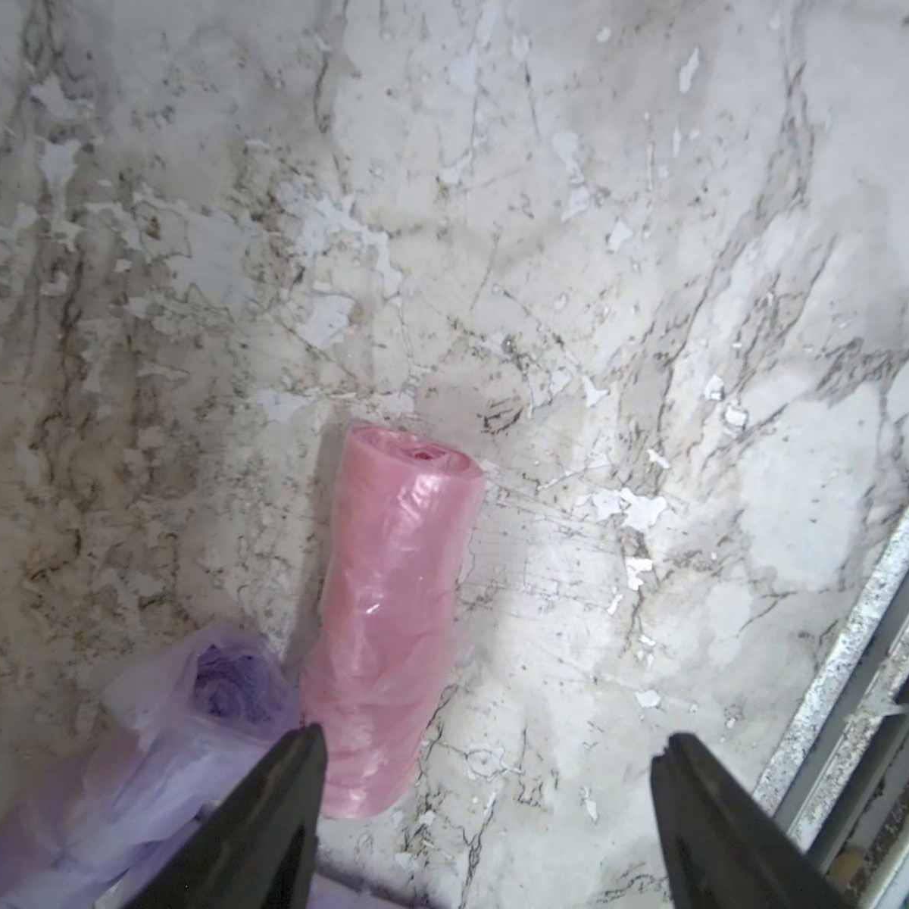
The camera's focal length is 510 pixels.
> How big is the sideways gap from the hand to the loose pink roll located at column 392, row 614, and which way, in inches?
left 0.9 inches
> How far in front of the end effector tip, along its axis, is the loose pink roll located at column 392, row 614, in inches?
1.4 inches
